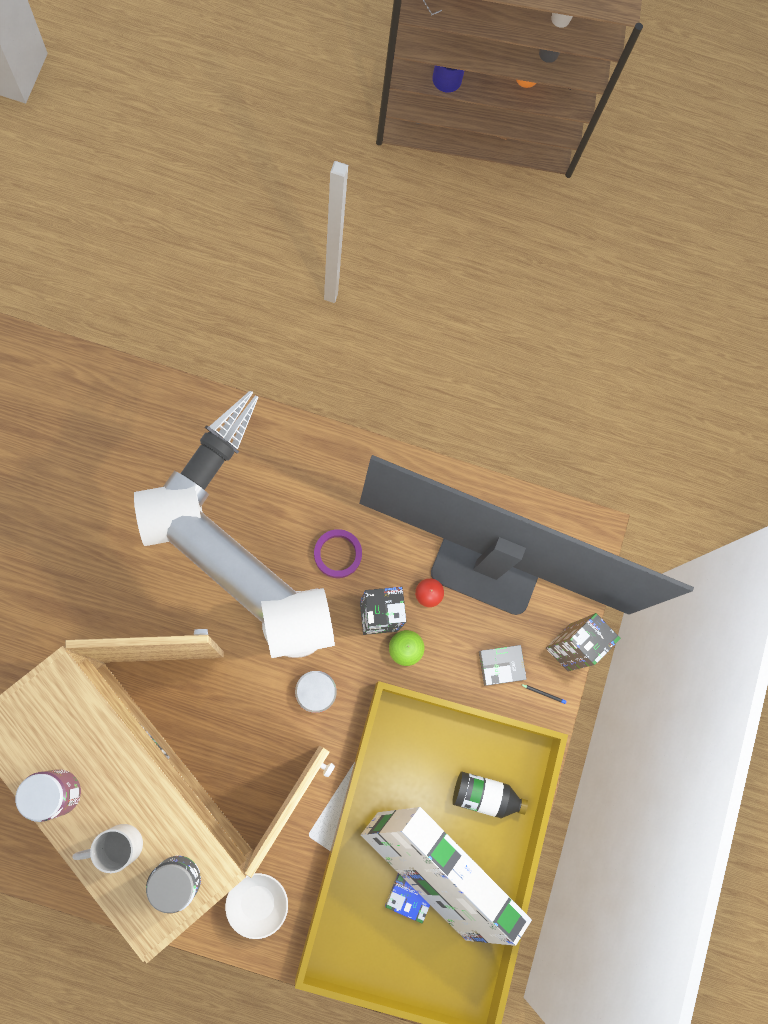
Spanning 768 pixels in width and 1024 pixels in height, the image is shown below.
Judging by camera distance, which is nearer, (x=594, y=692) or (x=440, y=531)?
(x=440, y=531)

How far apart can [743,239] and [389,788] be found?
213.5 cm

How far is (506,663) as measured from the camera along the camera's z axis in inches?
88.36

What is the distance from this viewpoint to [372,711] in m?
2.158

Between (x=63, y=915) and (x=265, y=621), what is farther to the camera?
(x=63, y=915)

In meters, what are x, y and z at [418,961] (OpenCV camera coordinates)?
(0.069, 0.895, 2.136)

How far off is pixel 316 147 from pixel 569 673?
74.29 inches

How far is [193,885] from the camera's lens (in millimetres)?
1692

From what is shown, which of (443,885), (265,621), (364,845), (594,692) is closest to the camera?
(265,621)

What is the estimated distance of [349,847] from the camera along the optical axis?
217.1cm

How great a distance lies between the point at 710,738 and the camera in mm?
2125

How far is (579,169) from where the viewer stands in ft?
11.010

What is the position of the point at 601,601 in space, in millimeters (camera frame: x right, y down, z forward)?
(451, 185, 2223)

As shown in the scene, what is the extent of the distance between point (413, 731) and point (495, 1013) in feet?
1.829

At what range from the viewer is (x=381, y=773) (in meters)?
2.205

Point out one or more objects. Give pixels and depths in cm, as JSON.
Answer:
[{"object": "monitor", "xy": [506, 546], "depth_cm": 203.7}]

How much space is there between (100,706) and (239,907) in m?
0.577

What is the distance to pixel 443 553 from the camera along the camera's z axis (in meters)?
2.301
